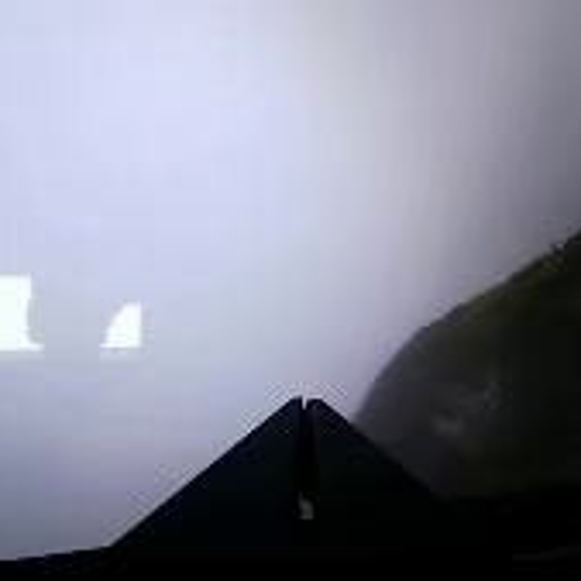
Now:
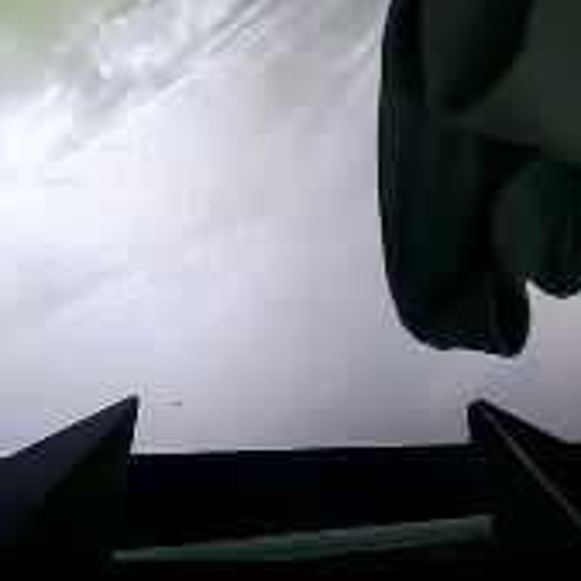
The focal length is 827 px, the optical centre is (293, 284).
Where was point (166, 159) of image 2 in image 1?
[245, 324]
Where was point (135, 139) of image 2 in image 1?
[223, 317]
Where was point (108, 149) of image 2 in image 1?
[208, 327]
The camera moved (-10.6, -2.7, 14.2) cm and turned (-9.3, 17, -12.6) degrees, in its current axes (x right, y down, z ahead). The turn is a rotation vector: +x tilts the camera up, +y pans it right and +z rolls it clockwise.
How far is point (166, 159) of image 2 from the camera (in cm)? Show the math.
Match in image 1: (245, 324)
Lens distortion: small
Corrected for the turn = (245, 324) rotated by (9.3, -17, 12.6) degrees = (-6, 147)
Disparity in x = -6 - 166 = -172 px
Pixels from centre = -6 - 293 = -299 px
Depth = (focal length * move right - pixels from centre * move ahead) / disparity = (827 * (-10.6) - (-299) * 14.2) / (-172) = (-8766.2 - (-4245.8)) / (-172) = -4520.4 / (-172) = 26.3 cm
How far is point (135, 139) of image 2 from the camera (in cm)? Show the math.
Match in image 1: (223, 317)
Lens distortion: small
Corrected for the turn = (223, 317) rotated by (9.3, -17, 12.6) degrees = (-29, 134)
Disparity in x = -29 - 135 = -164 px
Pixels from centre = -29 - 293 = -322 px
Depth = (focal length * move right - pixels from centre * move ahead) / disparity = (827 * (-10.6) - (-322) * 14.2) / (-164) = (-8766.2 - (-4572.4)) / (-164) = -4193.8 / (-164) = 25.6 cm
